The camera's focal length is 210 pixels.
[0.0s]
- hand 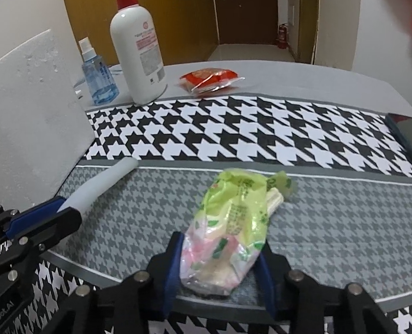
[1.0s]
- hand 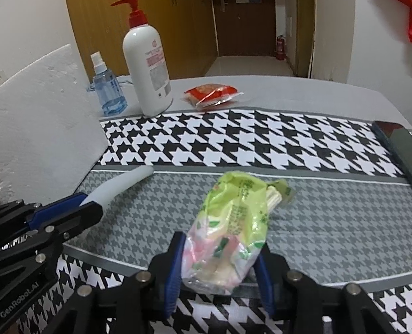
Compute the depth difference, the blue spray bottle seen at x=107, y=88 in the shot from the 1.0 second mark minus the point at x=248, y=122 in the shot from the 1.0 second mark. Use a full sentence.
Seen from the camera, the blue spray bottle seen at x=107, y=88 in the shot from the 1.0 second mark lies further off than the point at x=248, y=122 in the shot from the 1.0 second mark by about 6.6 centimetres.

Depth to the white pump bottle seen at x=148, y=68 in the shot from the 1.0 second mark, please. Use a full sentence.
Along the camera's viewing axis, the white pump bottle seen at x=148, y=68 in the shot from the 1.0 second mark is 26.0 centimetres out.

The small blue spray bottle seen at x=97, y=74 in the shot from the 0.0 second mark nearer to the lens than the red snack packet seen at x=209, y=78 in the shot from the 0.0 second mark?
no

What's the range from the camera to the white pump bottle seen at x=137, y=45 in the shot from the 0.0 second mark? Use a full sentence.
Measured from the camera, the white pump bottle seen at x=137, y=45 in the shot from the 0.0 second mark is 21.7 centimetres away.

